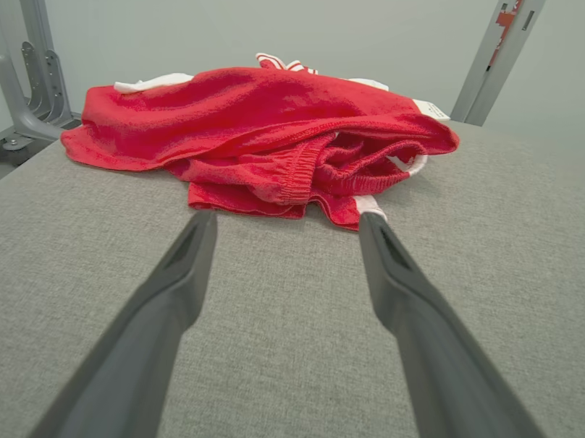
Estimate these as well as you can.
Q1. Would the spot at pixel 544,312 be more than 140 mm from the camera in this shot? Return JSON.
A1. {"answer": true}

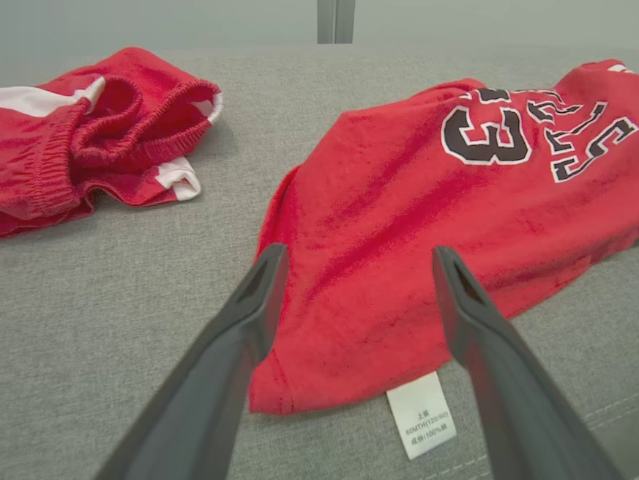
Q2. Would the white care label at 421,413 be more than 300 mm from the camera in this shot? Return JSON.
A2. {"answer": false}

